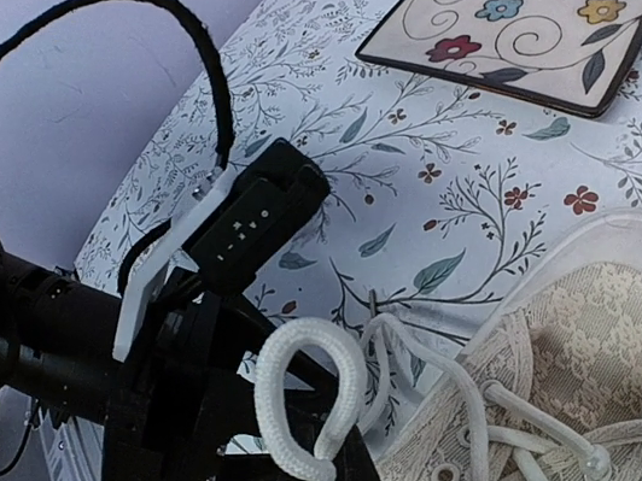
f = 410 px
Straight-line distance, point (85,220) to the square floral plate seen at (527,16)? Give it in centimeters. Around 66.6 cm
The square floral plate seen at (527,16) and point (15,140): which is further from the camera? Point (15,140)
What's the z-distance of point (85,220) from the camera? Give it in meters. Around 0.607 m
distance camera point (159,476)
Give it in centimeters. Around 12.6 cm
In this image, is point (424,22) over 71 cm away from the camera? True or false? False
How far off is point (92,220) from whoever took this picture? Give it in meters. Around 0.616 m
